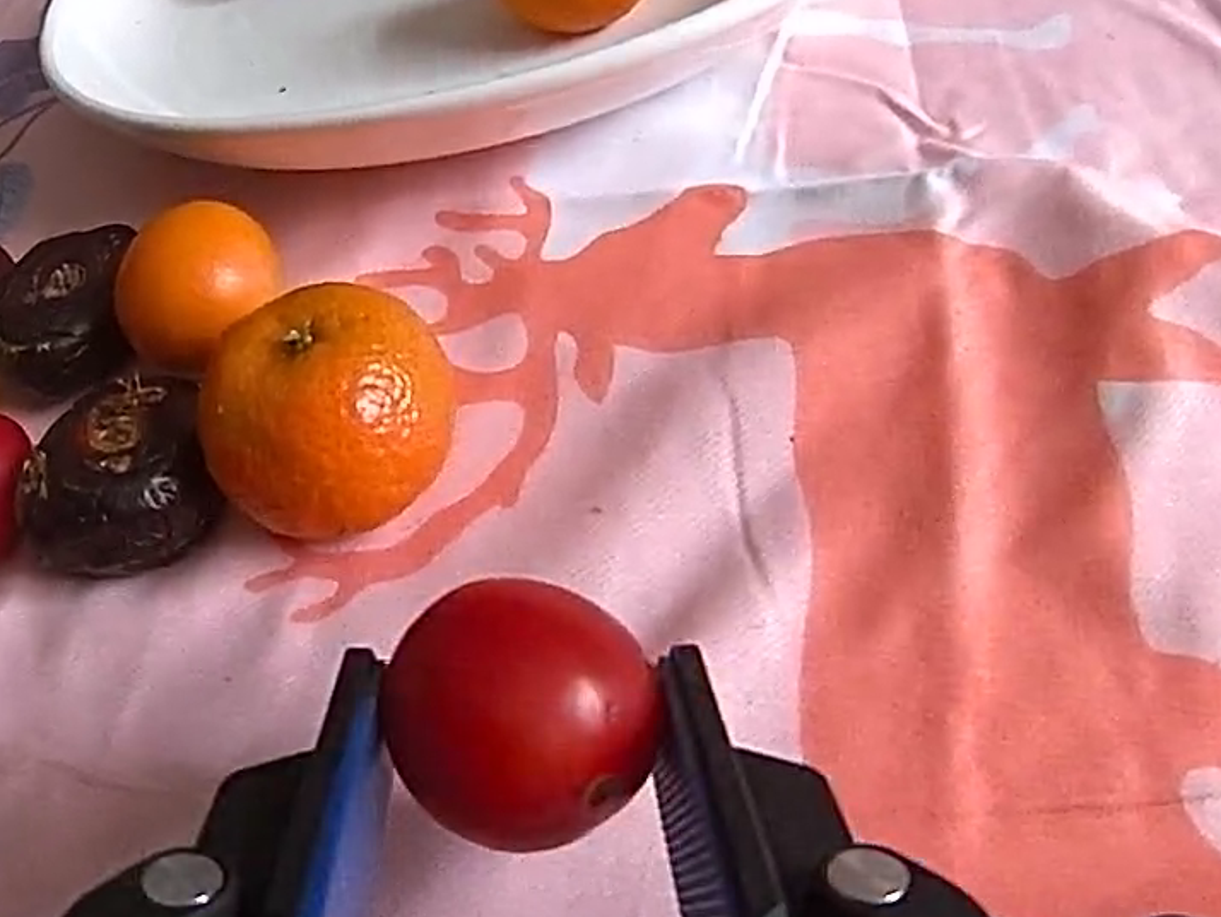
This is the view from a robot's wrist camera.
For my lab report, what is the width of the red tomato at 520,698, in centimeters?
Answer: 3.0
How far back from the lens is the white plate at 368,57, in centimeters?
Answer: 27.0
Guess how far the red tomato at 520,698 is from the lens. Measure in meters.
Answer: 0.104
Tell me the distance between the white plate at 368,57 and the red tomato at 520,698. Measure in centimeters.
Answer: 21.2
